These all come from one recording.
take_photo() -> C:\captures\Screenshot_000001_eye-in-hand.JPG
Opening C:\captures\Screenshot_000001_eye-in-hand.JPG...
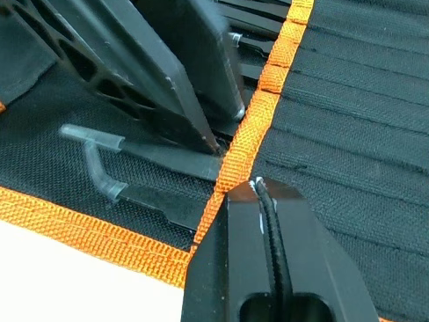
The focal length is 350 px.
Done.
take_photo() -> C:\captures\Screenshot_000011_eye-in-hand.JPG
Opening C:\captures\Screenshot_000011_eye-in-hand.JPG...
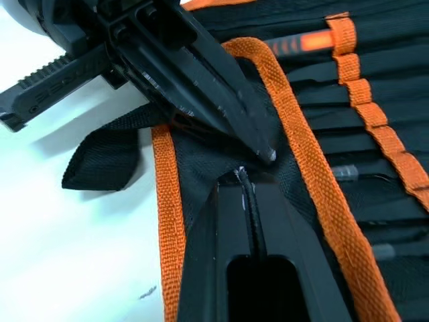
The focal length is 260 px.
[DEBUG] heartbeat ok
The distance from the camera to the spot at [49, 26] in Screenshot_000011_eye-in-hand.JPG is 9.6 cm.
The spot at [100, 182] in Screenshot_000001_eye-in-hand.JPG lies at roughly 10.6 cm from the camera.
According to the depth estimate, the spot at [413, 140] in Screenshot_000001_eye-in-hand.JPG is 11.3 cm from the camera.
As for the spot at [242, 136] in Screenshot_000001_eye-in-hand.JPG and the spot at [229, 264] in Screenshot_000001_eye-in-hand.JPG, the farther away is the spot at [242, 136] in Screenshot_000001_eye-in-hand.JPG.
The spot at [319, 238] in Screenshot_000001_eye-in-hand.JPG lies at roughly 6.6 cm from the camera.
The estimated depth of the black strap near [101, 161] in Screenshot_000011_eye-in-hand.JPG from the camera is 10.7 cm.
